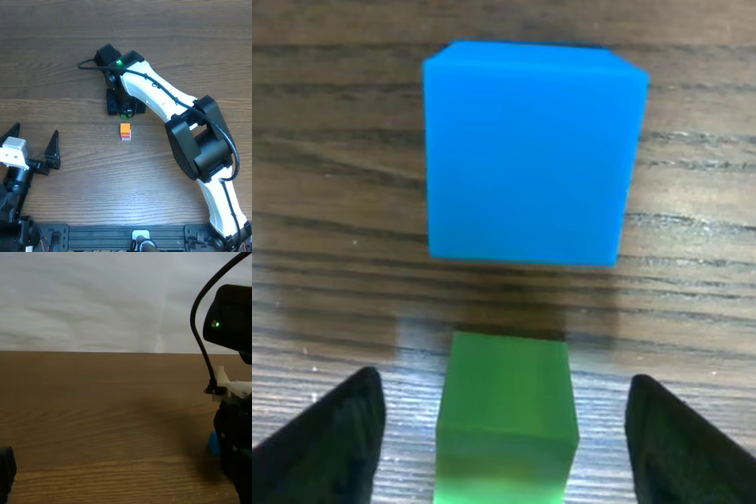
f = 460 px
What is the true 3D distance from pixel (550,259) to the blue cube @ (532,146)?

I get 16 millimeters.

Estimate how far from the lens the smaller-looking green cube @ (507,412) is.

85 millimeters from the camera.

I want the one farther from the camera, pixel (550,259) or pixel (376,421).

I'd go with pixel (376,421).

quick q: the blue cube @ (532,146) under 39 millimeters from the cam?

No

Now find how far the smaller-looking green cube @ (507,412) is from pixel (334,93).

They're about 65 millimeters apart.

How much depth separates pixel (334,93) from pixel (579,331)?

Roughly 23 millimeters farther from the camera.

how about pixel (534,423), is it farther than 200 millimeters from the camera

No

